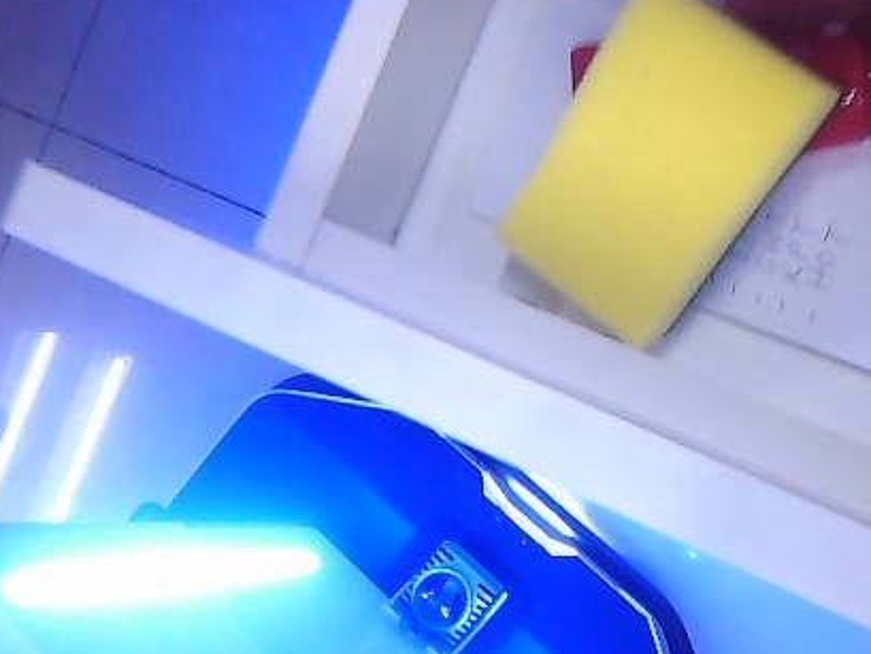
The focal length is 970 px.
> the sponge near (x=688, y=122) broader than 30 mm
Yes.
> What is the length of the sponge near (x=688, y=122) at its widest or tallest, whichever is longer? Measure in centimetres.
Approximately 10.0 cm.
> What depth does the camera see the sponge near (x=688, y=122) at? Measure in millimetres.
Approximately 307 mm.
